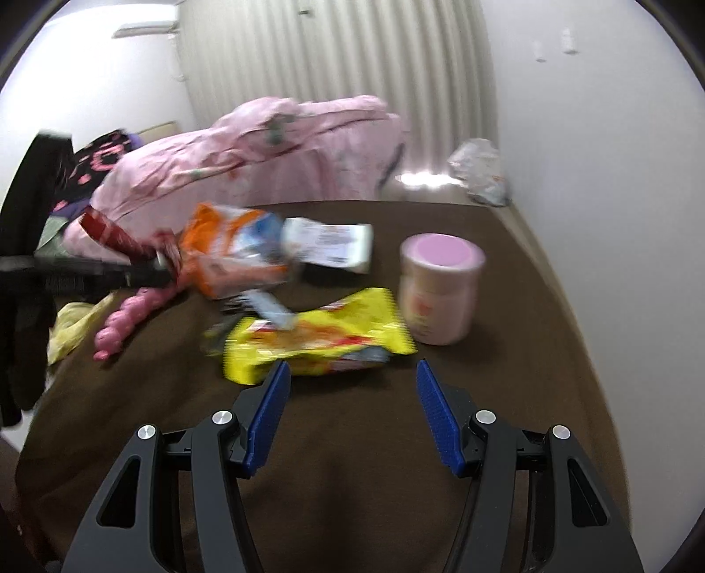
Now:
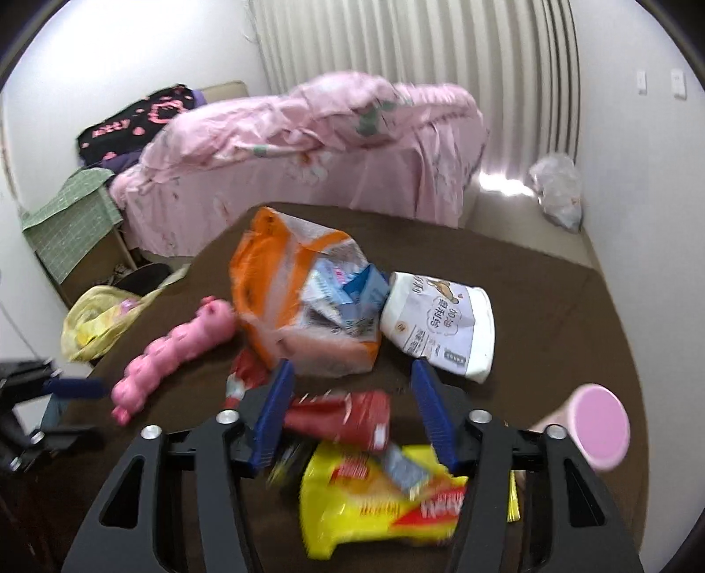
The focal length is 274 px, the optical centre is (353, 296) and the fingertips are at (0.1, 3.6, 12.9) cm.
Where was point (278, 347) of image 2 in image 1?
[215, 274]
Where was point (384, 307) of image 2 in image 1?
[281, 237]
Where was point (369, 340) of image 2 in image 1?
[281, 265]
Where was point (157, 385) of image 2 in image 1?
[131, 329]
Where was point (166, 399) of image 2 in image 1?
[139, 337]
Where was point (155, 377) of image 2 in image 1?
[129, 320]
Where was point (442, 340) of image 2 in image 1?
[328, 251]
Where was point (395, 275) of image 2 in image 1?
[290, 219]
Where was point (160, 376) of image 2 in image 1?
[133, 321]
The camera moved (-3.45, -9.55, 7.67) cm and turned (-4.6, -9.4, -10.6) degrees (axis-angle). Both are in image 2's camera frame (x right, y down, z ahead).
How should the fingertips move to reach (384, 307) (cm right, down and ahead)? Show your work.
Match in image 1: (281, 237)
Lens distortion: small
Corrected for the turn = (281, 237) rotated by (4.6, 9.4, 10.6) degrees = (340, 207)
Shift in y = 207 - 307 = -100 px
Pixels from centre = 207 - 296 = -89 px
Depth = (focal length * move down - pixels from centre * move ahead) / shift = (274 * (-9.55) - (-89) * 7.67) / (-100) = (-2616.7 - (-682.63)) / (-100) = -1934.07 / (-100) = 19.3 cm
Right of the camera = (x - centre x) * depth / focal length = (384 - 353) * 19.3 / 274 = 2.2 cm
Down from the camera = (y - centre y) * depth / focal length = (307 - 296) * 19.3 / 274 = 0.8 cm
From the fingertips = (right, down, depth) - fingertips = (2.2, 0.8, 19.3) - (0.1, 3.6, 12.9) = (2.1, -2.8, 6.4) cm
Between the fingers? no
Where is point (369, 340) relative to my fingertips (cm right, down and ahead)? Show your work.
Match in image 1: (281, 265)
Lens distortion: small
Corrected for the turn = (281, 265) rotated by (4.6, 9.4, 10.6) degrees = (335, 235)
Shift in y = 235 - 340 = -105 px
Pixels from centre = 235 - 296 = -61 px
Depth = (focal length * move down - pixels from centre * move ahead) / shift = (274 * (-9.55) - (-61) * 7.67) / (-105) = (-2616.7 - (-467.87)) / (-105) = -2148.83 / (-105) = 20.5 cm
Right of the camera = (x - centre x) * depth / focal length = (369 - 353) * 20.5 / 274 = 1.2 cm
Down from the camera = (y - centre y) * depth / focal length = (340 - 296) * 20.5 / 274 = 3.3 cm
From the fingertips = (right, down, depth) - fingertips = (1.2, 3.3, 20.5) - (0.1, 3.6, 12.9) = (1.1, -0.3, 7.6) cm
Between the fingers? no
